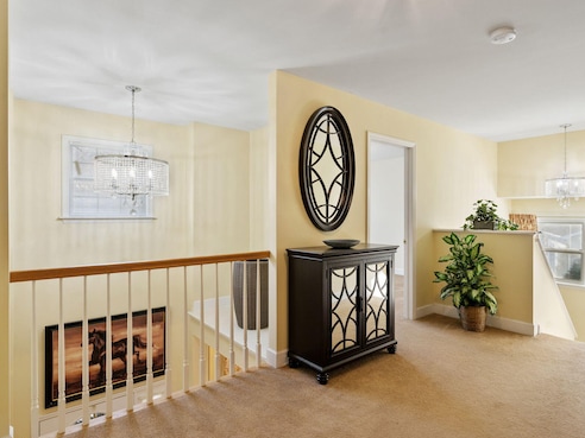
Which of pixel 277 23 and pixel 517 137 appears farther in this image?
pixel 517 137

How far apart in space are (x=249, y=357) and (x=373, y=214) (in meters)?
4.46

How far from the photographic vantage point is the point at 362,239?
3507 millimetres

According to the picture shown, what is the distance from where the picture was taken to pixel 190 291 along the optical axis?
466cm

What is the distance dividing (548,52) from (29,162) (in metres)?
4.70

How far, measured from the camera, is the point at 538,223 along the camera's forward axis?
5439 millimetres

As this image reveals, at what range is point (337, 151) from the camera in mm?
3338

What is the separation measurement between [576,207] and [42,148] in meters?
6.92

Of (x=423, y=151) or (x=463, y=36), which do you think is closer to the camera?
(x=463, y=36)

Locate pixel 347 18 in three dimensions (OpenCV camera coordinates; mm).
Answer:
(335, -1198, 2093)

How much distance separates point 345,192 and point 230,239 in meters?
2.08

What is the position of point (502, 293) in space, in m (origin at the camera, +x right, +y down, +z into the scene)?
(2.24, 0.80, 3.63)

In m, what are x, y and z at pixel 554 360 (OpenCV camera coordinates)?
(2.20, 1.18, 2.82)

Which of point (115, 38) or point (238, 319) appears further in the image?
point (238, 319)

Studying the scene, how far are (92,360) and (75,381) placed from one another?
0.78 feet

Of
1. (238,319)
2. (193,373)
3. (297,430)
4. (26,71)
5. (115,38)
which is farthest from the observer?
(193,373)

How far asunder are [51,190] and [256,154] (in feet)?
7.63

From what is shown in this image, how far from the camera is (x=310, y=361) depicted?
270 cm

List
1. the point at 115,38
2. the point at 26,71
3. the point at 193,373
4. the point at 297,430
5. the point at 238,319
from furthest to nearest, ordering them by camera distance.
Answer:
the point at 193,373
the point at 238,319
the point at 26,71
the point at 115,38
the point at 297,430

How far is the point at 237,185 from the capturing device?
16.2ft

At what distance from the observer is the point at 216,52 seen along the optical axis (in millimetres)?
2602

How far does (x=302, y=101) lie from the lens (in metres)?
3.02

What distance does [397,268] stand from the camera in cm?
657
